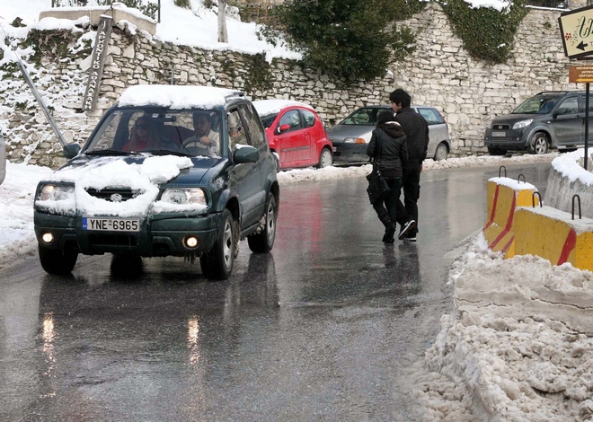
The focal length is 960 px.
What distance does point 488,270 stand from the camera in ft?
21.6

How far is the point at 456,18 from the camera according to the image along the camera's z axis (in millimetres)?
34938

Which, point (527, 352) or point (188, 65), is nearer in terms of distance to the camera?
point (527, 352)

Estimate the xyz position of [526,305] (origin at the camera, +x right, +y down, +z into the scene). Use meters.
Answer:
(1.42, 0.59, 5.93)

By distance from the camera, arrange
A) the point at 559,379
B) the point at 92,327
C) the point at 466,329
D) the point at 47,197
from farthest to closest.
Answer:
the point at 47,197
the point at 92,327
the point at 466,329
the point at 559,379

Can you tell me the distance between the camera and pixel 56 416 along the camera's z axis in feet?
15.8

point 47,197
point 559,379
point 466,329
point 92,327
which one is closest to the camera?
point 559,379

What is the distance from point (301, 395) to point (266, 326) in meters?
1.74

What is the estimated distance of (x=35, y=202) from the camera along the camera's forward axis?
862 centimetres

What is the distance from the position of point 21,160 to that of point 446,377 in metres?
18.2

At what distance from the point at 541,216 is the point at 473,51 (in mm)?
28964

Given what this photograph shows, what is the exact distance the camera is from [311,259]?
10.2 metres

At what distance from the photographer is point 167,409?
492cm

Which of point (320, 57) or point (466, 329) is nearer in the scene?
point (466, 329)

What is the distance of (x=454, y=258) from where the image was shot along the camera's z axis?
33.4 feet

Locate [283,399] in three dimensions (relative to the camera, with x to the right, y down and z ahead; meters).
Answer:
(-0.07, 1.01, 5.14)

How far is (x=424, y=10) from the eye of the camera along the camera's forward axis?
34125mm

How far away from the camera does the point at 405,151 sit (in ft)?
37.6

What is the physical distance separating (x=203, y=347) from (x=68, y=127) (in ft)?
55.6

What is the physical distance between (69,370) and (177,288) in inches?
106

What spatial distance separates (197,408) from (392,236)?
6733 mm

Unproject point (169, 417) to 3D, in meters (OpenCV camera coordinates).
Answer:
(-0.64, 1.03, 4.81)

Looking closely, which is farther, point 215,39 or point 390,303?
point 215,39
